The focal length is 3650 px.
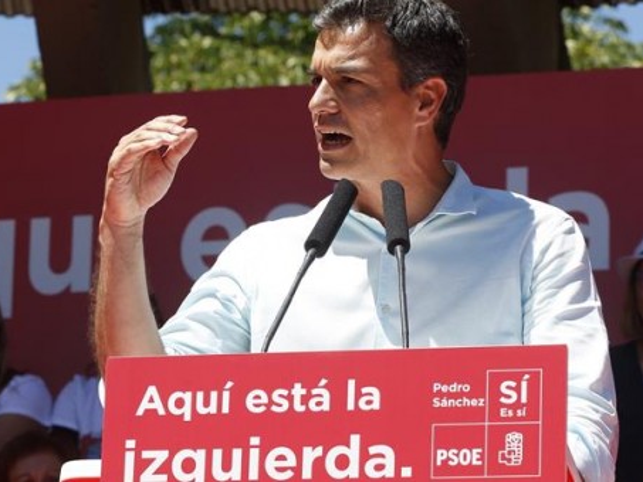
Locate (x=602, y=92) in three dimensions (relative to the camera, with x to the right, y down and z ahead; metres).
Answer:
(1.19, -0.63, 15.45)

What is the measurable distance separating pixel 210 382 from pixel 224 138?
36.9ft

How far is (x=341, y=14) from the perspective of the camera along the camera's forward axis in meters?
6.50

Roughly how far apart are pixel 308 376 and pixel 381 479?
8.8 inches

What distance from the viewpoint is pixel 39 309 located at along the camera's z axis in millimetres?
16140

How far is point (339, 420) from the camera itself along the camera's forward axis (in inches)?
192

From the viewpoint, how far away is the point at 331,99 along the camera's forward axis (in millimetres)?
6301

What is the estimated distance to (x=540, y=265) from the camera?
6203mm

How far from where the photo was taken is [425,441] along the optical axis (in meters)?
4.82

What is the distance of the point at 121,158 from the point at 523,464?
52.5 inches

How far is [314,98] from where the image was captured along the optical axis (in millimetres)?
6321

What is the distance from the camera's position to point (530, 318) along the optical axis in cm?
612

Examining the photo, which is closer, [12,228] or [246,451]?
[246,451]

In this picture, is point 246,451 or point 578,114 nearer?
point 246,451

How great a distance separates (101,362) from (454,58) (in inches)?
42.8

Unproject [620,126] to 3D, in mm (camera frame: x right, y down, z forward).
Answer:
(1258, -480, 15307)

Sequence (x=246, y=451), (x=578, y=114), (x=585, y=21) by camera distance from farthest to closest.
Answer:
(x=585, y=21) → (x=578, y=114) → (x=246, y=451)

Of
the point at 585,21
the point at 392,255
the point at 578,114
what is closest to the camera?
the point at 392,255

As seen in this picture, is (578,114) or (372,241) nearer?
(372,241)

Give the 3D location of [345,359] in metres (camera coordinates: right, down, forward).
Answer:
(0.03, 0.16, 4.92)

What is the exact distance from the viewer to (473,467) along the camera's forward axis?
4.78m

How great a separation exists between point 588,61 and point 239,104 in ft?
58.5

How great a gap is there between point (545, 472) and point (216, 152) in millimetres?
11528
